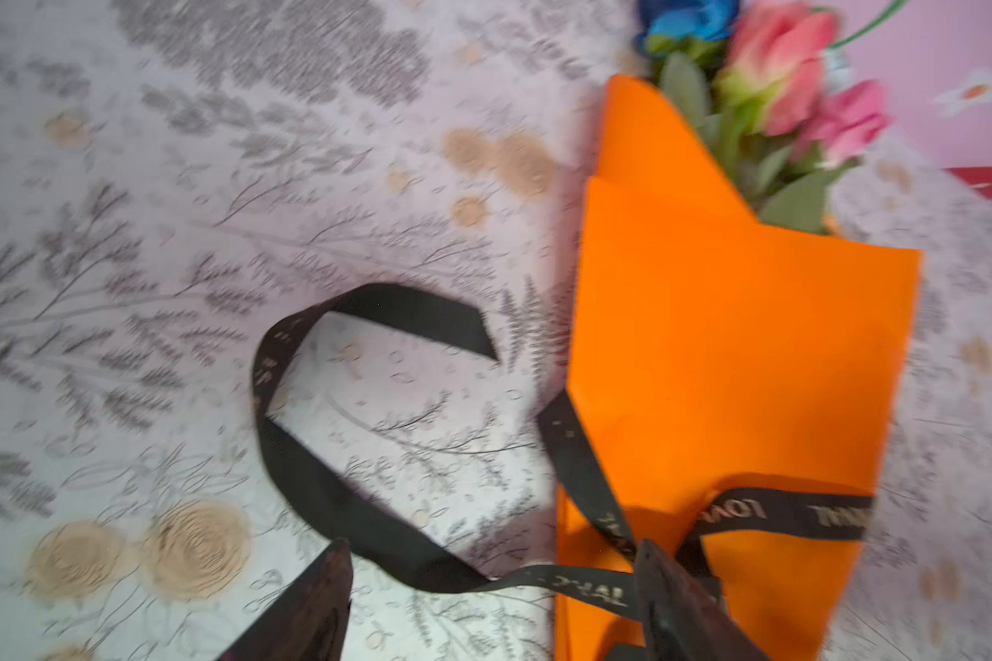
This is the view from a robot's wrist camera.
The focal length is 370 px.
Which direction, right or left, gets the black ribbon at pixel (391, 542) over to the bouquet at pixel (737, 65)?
Right
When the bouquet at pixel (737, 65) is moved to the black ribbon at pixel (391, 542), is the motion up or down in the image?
Down
